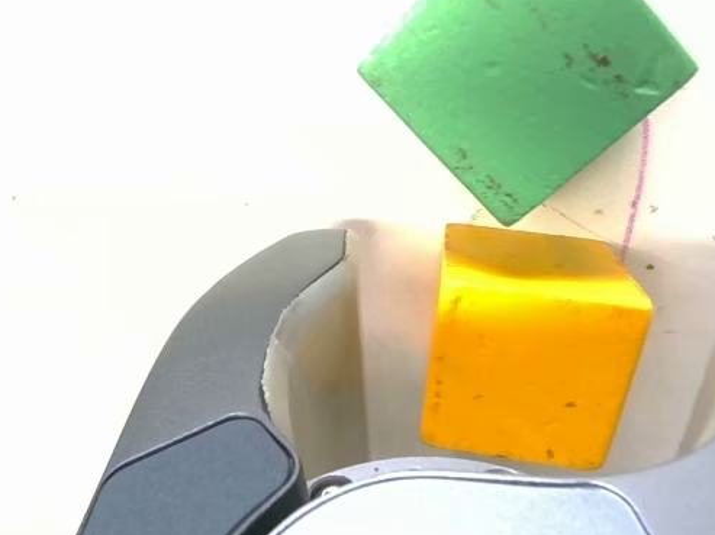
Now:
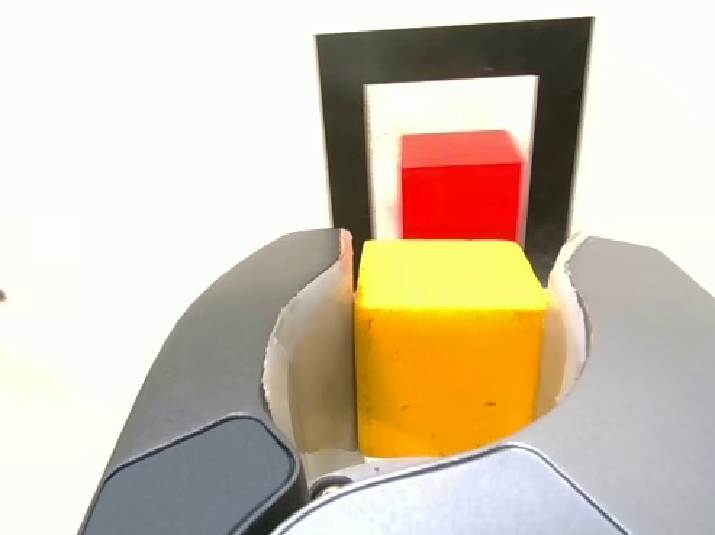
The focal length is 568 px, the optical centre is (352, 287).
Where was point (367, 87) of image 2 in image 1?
out of view
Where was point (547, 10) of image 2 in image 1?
out of view
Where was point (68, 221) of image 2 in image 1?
out of view
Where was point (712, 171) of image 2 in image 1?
out of view
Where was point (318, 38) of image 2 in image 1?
out of view
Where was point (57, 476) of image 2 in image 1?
out of view
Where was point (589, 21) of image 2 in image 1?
out of view
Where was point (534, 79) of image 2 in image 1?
out of view
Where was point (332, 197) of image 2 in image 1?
out of view
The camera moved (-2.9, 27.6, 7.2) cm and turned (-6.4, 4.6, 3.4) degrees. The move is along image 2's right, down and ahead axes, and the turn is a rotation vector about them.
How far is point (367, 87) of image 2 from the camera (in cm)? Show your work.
Match in image 1: out of view, so can't triangulate
Depth ~ 21.0 cm
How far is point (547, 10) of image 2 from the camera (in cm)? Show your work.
Match in image 1: out of view, so can't triangulate
Depth ~ 19.3 cm
